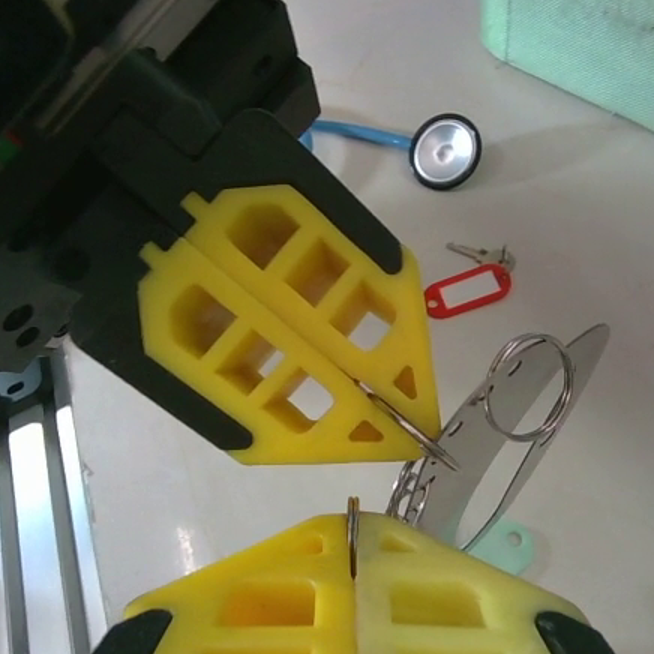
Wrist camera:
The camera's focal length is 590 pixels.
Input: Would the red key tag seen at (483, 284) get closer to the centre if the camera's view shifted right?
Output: Yes
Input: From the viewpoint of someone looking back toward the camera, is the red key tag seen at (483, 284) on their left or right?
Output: Left
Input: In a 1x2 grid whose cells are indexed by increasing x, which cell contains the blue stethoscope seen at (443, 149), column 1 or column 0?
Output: Column 1
